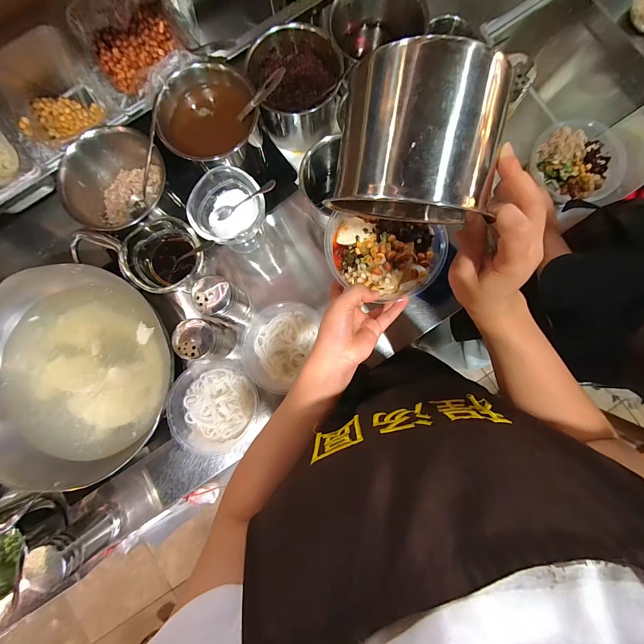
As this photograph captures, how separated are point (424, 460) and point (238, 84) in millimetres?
572

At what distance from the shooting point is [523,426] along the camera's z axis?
239 millimetres

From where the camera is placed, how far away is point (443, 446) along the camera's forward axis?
219 mm

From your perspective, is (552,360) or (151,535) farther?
(151,535)

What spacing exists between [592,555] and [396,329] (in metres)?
0.418

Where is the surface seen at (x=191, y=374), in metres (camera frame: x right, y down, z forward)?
(-0.226, 0.092, 0.530)

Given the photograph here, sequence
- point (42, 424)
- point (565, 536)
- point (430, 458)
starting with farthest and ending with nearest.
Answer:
point (42, 424) → point (430, 458) → point (565, 536)

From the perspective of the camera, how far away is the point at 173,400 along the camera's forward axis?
501mm

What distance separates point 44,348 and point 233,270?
14.84 inches

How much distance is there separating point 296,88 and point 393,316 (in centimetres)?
49.4

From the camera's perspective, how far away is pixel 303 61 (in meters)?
0.530

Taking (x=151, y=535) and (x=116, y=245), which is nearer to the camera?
(x=116, y=245)

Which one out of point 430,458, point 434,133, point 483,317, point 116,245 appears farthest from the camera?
point 116,245

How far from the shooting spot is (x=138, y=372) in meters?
0.560

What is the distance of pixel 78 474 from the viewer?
1.692 feet

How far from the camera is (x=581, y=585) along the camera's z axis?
0.492 ft

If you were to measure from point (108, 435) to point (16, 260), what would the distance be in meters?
0.454

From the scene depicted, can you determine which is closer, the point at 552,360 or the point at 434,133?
the point at 434,133

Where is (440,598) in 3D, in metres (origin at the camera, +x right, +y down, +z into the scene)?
(0.058, 0.135, 0.149)

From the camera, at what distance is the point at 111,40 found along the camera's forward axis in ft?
1.664

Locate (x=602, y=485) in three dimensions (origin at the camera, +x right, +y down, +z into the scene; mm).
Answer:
(171, 100, 186)

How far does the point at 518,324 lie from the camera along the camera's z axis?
28.1 cm

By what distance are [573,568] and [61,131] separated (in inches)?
33.44
